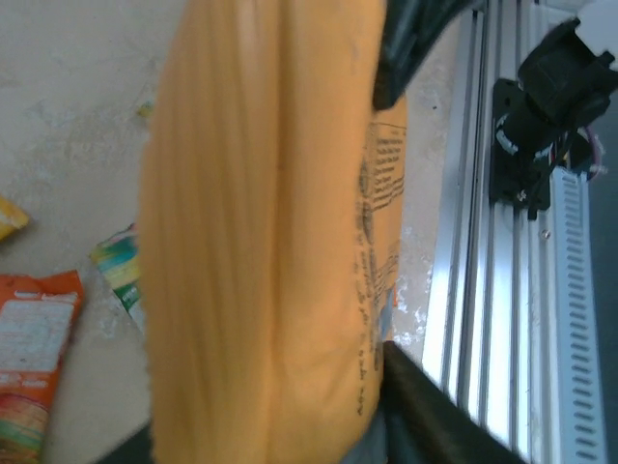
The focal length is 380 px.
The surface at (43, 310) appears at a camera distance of 34.4 cm.
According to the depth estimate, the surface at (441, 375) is 36.5 cm from the camera.
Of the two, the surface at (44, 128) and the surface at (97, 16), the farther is the surface at (97, 16).
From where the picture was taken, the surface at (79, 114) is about 46.2 cm away.
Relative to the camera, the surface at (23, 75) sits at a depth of 48.1 cm.
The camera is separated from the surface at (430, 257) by 41.4 cm.
